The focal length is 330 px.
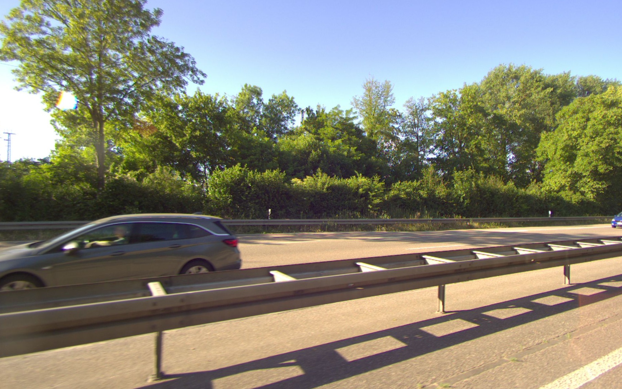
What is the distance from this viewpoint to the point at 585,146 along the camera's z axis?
39337 mm

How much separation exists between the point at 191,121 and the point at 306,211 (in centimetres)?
1481

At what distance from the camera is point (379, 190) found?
25106 mm

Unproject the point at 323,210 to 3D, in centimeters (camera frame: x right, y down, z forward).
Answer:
(83, 100, 2228)

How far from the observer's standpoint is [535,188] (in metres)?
35.8

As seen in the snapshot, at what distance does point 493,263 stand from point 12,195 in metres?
20.0

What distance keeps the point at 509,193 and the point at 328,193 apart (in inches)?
814

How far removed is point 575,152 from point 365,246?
43.6 meters

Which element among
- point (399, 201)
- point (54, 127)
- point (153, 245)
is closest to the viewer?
point (153, 245)

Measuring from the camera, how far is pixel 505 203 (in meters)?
31.7

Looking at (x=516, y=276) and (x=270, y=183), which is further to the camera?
(x=270, y=183)

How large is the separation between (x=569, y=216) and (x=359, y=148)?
24209 mm

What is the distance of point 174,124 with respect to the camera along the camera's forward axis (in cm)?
2973

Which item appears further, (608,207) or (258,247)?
(608,207)

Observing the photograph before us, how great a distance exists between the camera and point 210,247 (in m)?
6.74

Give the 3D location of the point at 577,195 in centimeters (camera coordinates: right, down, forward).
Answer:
(3179, 13, 3923)

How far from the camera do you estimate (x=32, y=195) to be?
1666 centimetres

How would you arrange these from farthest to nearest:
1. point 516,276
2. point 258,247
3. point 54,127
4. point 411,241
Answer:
point 54,127 → point 411,241 → point 516,276 → point 258,247

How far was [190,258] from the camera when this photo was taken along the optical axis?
21.3 feet

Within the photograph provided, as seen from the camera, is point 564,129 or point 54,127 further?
point 564,129

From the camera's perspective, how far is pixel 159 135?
3143cm

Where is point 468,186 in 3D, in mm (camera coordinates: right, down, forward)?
(14475, -705, 30344)

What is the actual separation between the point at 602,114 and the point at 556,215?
17552 mm
